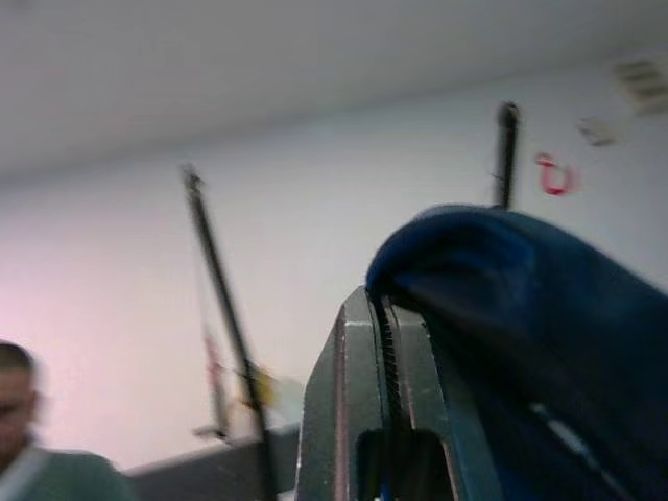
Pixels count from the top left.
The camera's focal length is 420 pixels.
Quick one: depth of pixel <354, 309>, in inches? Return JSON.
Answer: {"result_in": 3.4}
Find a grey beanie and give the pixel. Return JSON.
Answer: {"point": null}
